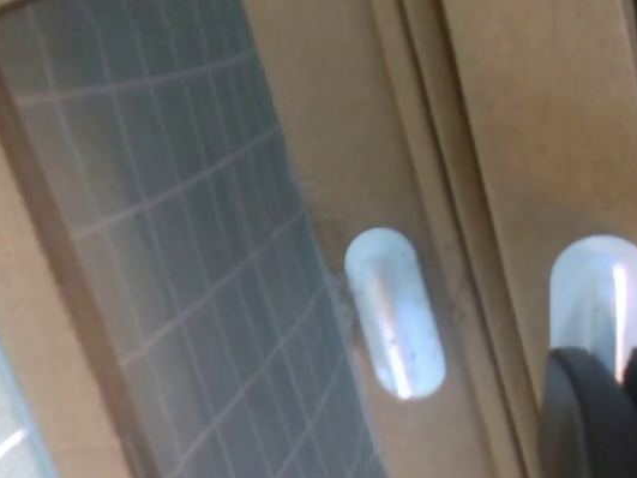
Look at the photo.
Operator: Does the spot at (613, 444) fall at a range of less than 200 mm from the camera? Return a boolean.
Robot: True
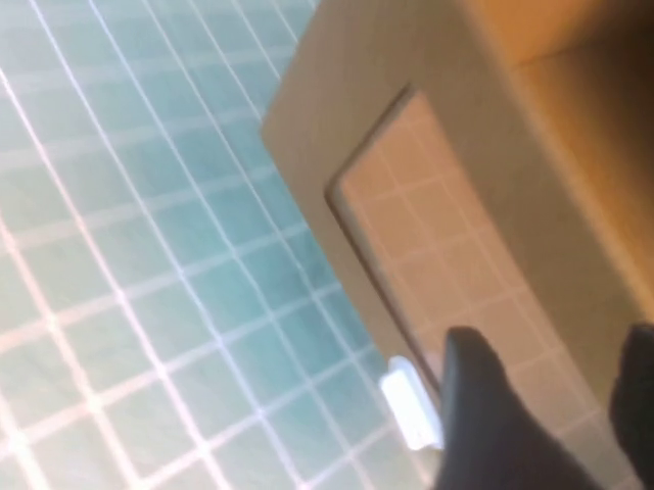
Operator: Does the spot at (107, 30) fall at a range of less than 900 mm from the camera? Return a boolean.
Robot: True
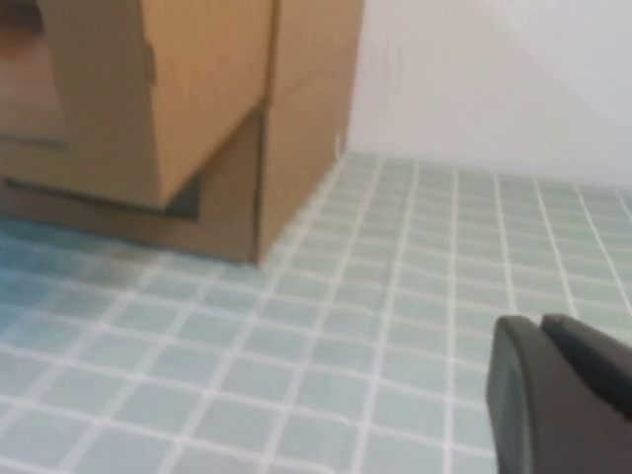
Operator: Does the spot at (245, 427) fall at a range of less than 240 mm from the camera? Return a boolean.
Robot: False
